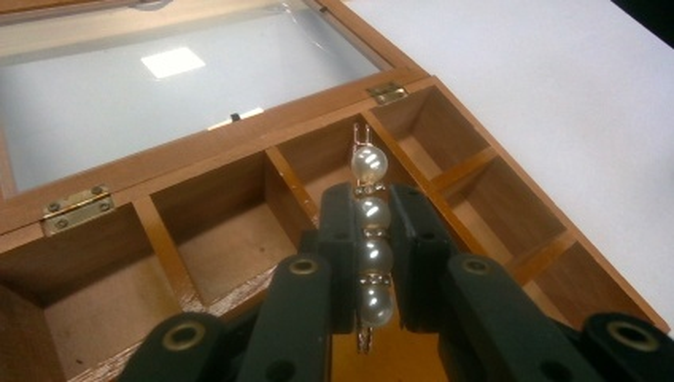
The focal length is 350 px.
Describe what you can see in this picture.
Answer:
Your dark gripper is holding a hair clip with a row of pearls over an open wooden box that has empty compartments and a clear-panelled lid, on a white surface.
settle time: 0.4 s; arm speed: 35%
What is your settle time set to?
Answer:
Your settle time is 0.4 s.
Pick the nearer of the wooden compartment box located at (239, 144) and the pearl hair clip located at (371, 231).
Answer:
the pearl hair clip
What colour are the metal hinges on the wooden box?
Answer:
Gold
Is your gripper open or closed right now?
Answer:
Closed around a pearl clip
